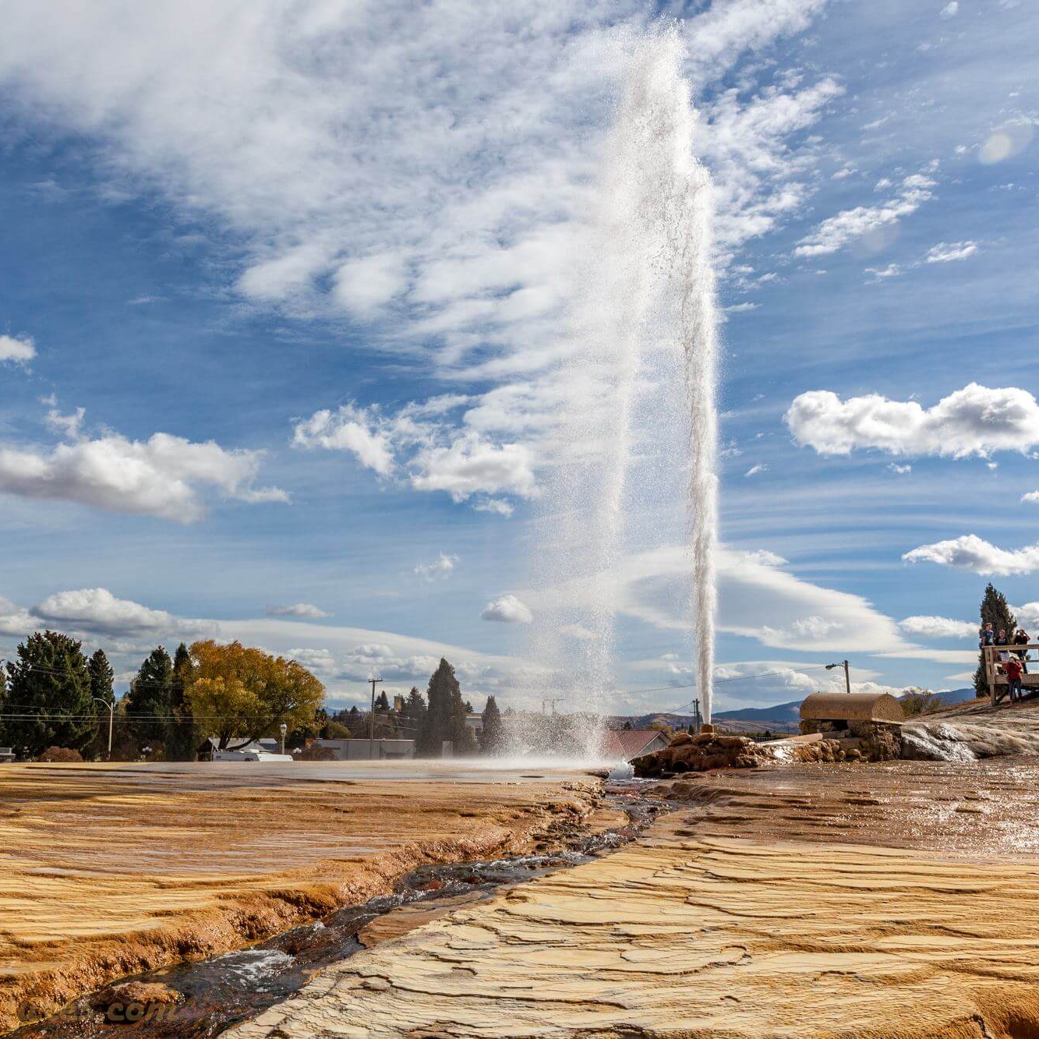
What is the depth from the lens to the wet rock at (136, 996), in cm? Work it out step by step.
Edges: (94, 996), (180, 999)
Real size across the view ≈ 33.6 cm
Apparent size = sqrt((180 - 94)^2 + (999 - 996)^2) = 86 px
Focal length ≈ 900 px
Depth = focal length * real size / apparent size = 900 * 33.6 / 86 = 351.6 cm
